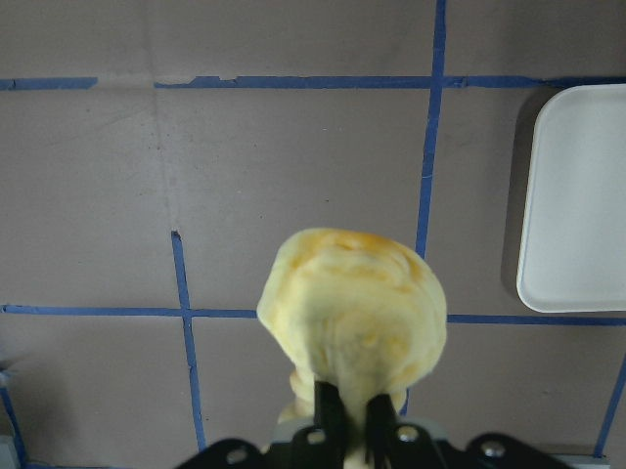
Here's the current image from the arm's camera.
Prompt: How much extra distance from the camera does the point at (12, 50) have compared with the point at (367, 296) in inches?
Response: 9.9 inches

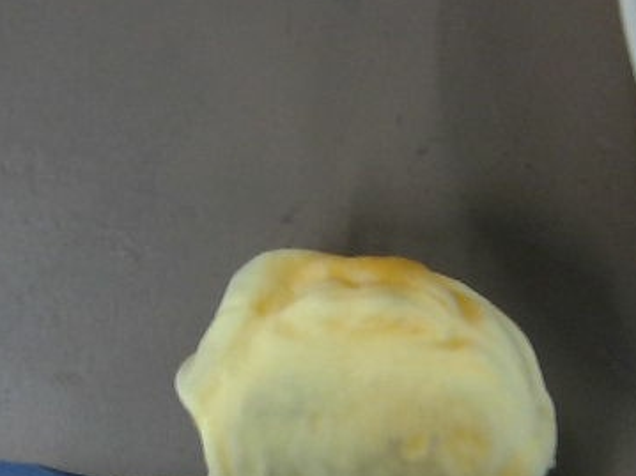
Prompt: How much extra distance from the camera does the point at (117, 181) have compared with the point at (365, 271) in inches?
Response: 1.3 inches

